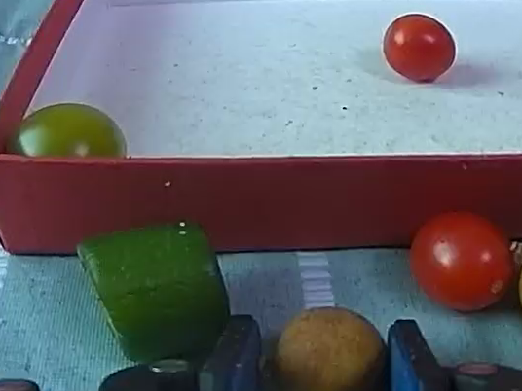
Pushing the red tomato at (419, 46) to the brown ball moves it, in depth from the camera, closer
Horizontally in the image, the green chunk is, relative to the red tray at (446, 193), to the left.
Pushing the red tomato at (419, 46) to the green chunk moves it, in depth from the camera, closer
